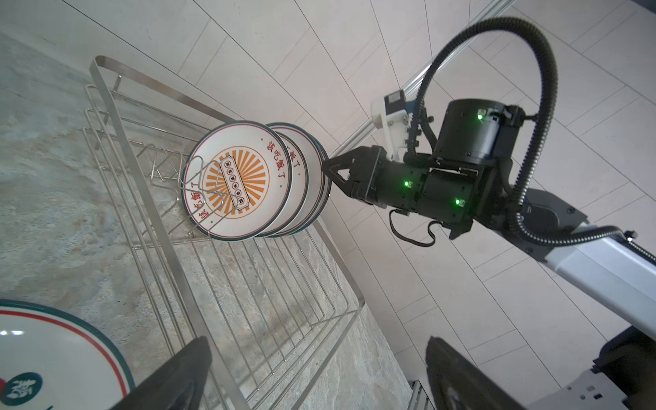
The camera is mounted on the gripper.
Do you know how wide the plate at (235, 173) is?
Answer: 6.9 in
